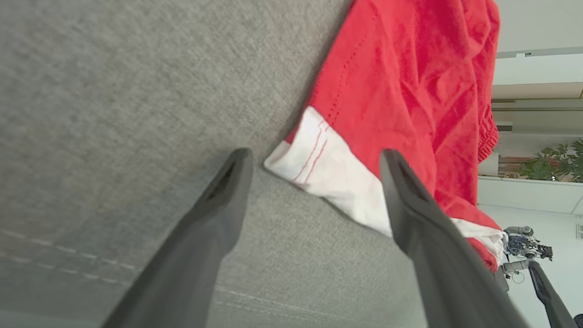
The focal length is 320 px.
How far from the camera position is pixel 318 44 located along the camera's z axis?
4.43 inches

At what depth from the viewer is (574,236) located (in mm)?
2775

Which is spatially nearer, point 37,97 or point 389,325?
point 37,97

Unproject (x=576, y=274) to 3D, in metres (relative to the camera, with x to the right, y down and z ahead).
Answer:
(2.529, 0.994, 2.676)

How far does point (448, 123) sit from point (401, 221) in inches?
7.41

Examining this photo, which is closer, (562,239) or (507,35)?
(507,35)

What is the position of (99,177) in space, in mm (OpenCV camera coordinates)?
(-46, 3, 78)

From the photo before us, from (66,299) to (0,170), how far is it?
45 mm

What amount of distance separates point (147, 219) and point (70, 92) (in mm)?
41

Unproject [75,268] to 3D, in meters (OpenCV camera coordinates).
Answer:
(-0.057, 0.028, 0.086)

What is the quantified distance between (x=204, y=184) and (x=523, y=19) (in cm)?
89.0

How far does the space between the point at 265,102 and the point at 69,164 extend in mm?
56

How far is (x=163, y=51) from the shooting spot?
0.07 m

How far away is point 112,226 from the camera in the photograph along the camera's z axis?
87mm

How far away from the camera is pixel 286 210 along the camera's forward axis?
0.432 feet

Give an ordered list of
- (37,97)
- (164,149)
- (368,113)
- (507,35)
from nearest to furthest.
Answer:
1. (37,97)
2. (164,149)
3. (368,113)
4. (507,35)

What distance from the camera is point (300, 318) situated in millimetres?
195

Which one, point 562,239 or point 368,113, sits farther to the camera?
point 562,239

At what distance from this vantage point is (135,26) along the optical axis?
2.72 inches

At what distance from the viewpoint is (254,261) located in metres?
0.13

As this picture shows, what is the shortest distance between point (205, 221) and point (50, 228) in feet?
0.12

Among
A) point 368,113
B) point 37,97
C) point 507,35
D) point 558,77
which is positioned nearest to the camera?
point 37,97

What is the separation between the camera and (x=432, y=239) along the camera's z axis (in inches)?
2.83
